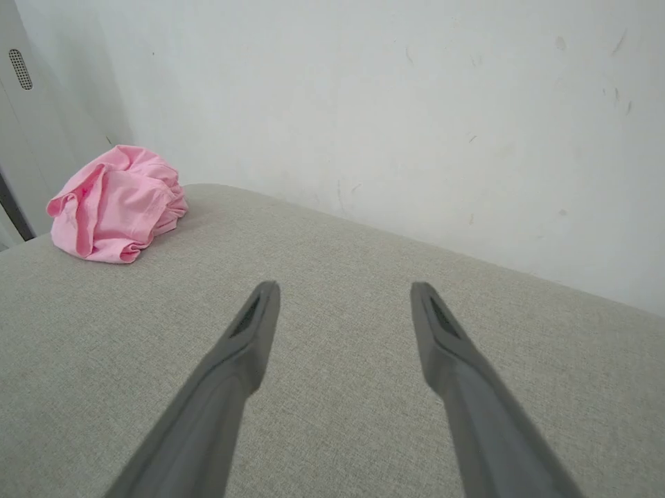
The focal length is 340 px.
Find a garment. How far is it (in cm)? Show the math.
Location: (113, 205)
Edges: (63, 250), (170, 165)
Size in the image = √((170 - 63)² + (250 - 165)²) = 137 px
Physical size ≈ 16.2 cm
Distance from the camera = focal length · physical size / size in the image = 340 · 16.2 / 137 = 40.2 cm
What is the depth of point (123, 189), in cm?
40.5
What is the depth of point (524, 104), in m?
0.46
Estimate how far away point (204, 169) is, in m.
0.89
